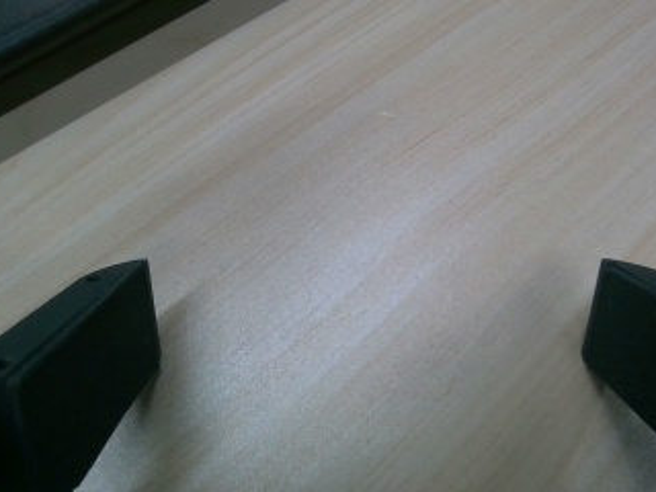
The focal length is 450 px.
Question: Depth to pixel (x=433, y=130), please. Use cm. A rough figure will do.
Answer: Around 14 cm.

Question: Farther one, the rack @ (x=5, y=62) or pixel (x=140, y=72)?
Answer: It's pixel (x=140, y=72).

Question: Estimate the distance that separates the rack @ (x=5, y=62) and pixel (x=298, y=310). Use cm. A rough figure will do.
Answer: They're about 10 cm apart.

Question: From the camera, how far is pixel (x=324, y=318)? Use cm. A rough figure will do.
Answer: I'd say 11 cm.

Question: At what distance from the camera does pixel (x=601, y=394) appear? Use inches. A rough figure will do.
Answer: Roughly 4 in.

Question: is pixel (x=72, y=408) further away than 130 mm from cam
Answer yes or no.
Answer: No.

